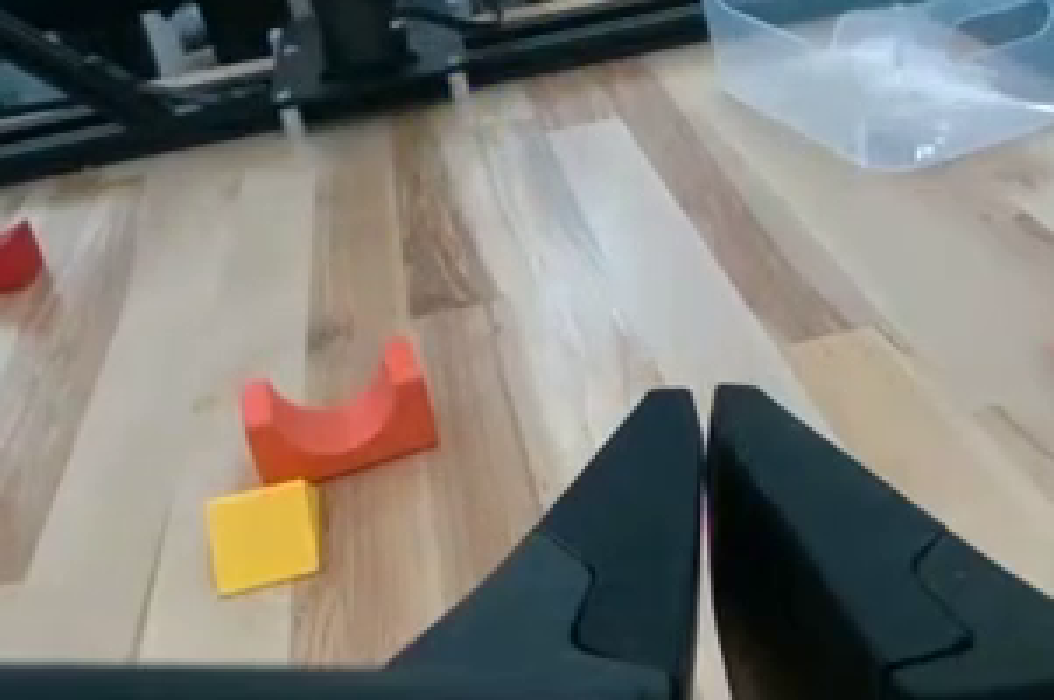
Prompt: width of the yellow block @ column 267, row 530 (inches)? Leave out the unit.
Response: 1.4

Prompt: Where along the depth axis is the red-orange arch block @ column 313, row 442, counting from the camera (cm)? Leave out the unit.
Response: 38.4

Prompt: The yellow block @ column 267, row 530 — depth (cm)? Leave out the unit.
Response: 35.1

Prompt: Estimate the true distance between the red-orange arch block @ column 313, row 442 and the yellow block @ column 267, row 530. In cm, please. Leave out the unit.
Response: 4.0

